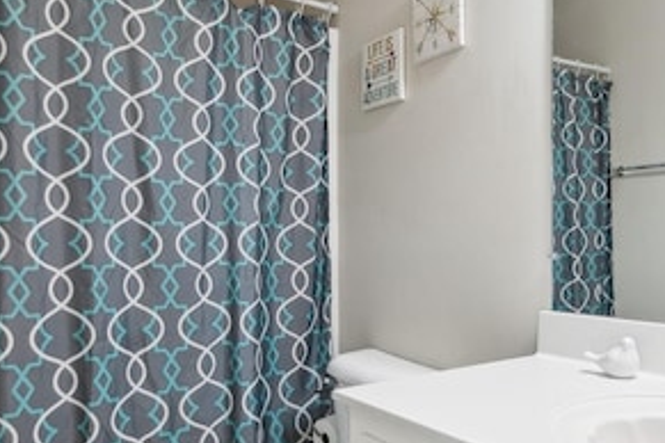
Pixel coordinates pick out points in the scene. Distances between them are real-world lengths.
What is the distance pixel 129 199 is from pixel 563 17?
1.25 metres

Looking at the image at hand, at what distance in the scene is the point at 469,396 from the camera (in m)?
0.95

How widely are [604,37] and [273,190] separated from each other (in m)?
1.13

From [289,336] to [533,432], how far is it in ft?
4.29

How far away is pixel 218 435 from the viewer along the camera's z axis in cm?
186

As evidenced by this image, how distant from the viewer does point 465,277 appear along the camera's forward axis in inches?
59.9

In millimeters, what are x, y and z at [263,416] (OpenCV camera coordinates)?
(-204, 637, 1949)

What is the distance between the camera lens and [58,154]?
1735 mm

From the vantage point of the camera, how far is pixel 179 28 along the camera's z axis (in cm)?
189

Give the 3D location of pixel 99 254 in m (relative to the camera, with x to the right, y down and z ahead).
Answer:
(-0.62, 0.10, 1.75)

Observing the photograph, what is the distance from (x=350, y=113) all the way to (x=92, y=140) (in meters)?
0.78

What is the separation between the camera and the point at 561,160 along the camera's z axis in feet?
4.16

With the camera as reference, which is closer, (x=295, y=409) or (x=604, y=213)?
(x=604, y=213)

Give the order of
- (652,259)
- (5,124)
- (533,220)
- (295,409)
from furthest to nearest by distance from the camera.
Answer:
(295,409)
(5,124)
(533,220)
(652,259)

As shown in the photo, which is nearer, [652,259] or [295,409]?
[652,259]

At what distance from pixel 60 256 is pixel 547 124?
4.29 feet

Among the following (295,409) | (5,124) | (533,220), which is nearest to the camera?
(533,220)

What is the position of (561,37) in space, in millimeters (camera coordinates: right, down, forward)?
(510, -403, 1269)

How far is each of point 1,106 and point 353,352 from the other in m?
1.18

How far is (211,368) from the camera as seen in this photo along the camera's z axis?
1862 millimetres

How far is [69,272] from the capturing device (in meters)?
1.73

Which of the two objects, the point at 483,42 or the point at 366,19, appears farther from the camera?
the point at 366,19

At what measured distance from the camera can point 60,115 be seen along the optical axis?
174 cm
